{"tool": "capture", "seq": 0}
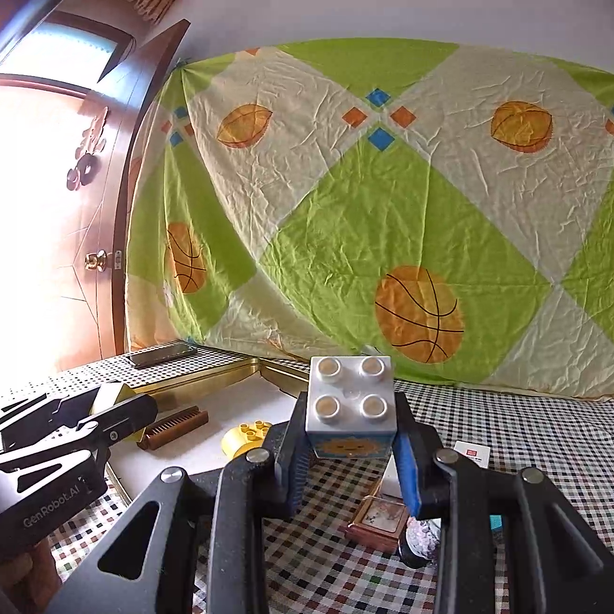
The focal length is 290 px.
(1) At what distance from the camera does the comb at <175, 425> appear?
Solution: 26.6 centimeters.
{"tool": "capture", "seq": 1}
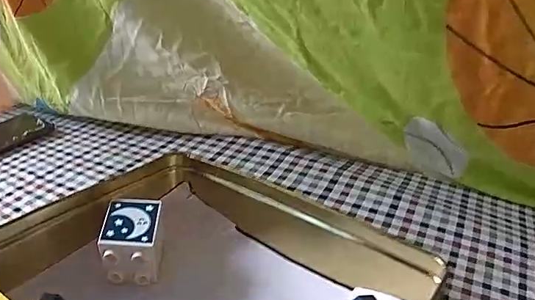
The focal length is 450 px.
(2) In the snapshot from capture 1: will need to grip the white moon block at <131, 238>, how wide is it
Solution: 3.5 centimeters.
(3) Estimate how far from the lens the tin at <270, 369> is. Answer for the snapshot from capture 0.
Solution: 43.4 centimeters.
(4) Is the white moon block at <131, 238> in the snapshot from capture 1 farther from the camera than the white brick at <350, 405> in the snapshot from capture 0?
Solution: Yep.
